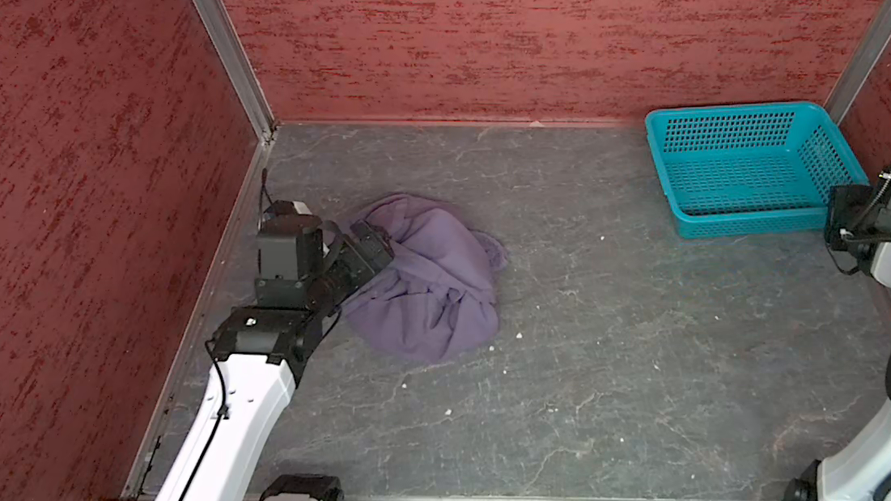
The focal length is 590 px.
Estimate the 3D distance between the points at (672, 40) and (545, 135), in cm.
31.5
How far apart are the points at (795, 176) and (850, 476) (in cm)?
65.4
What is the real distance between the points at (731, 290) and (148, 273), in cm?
93.1
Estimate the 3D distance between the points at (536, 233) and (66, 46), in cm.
73.2
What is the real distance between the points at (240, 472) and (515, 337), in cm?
51.6
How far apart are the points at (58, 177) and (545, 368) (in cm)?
69.8
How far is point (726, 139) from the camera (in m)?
1.17
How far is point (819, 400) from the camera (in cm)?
88.2
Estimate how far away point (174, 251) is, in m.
0.95
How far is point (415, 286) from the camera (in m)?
0.93
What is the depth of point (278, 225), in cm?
61.8
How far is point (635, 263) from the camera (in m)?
1.03
